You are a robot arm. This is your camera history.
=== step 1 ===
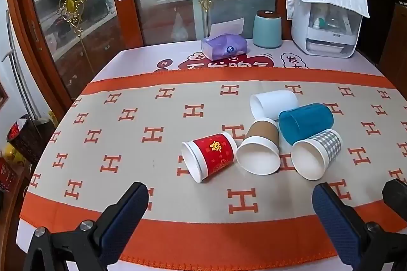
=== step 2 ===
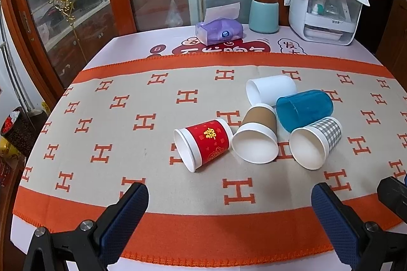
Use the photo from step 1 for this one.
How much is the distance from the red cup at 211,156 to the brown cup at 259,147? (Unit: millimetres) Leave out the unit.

75

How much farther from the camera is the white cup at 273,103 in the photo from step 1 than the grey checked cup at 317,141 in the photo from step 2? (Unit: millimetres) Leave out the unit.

105

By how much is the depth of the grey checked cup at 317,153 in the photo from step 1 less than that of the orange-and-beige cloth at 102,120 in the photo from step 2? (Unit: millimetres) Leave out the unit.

88

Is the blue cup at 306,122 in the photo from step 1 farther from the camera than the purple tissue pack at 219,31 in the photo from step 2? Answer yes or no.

No

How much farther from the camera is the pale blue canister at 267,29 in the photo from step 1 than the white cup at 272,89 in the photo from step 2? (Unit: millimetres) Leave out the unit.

268

